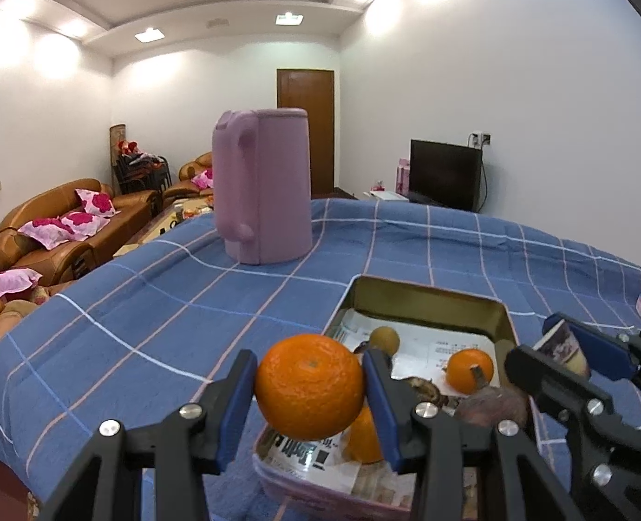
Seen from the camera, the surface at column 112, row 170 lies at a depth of 325 centimeters.
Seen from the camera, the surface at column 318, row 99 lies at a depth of 392 centimeters.
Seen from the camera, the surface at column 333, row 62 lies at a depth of 370 centimeters.
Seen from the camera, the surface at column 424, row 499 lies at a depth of 4 centimeters.
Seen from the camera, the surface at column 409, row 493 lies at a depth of 12 centimeters.
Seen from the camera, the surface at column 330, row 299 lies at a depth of 31 centimeters.
